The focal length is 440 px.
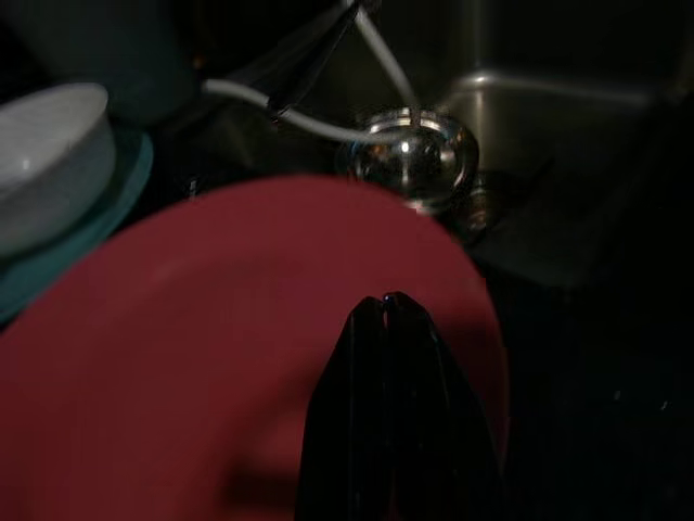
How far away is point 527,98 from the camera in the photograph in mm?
640

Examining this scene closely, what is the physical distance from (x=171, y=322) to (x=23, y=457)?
73 millimetres

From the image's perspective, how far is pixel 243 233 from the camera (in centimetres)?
22.3

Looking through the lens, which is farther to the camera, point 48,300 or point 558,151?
point 558,151

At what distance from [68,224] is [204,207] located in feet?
0.343

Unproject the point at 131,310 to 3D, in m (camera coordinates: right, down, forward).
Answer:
(-0.106, 0.027, 0.214)

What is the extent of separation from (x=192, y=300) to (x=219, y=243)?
0.032 metres

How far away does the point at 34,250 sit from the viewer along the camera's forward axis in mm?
271

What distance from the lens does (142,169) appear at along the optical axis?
29.2 cm

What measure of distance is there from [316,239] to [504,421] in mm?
117

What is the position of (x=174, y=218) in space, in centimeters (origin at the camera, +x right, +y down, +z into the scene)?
(-9.2, -2.0, 23.3)

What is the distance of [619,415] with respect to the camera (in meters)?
0.131

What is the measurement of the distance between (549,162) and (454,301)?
1.557 ft

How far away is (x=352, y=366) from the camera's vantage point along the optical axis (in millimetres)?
77

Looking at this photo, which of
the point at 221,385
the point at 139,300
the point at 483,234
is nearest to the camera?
the point at 221,385

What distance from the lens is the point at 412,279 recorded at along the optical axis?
16.6 centimetres

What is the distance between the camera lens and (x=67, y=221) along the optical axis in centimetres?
26.9

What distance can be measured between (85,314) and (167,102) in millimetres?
234

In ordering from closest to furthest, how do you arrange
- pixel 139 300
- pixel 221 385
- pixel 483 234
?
1. pixel 221 385
2. pixel 139 300
3. pixel 483 234

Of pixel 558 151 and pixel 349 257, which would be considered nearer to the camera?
pixel 349 257

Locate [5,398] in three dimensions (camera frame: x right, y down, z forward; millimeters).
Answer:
(-144, 61, 183)

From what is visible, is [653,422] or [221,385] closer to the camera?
[653,422]

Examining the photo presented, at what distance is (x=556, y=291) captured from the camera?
166 millimetres
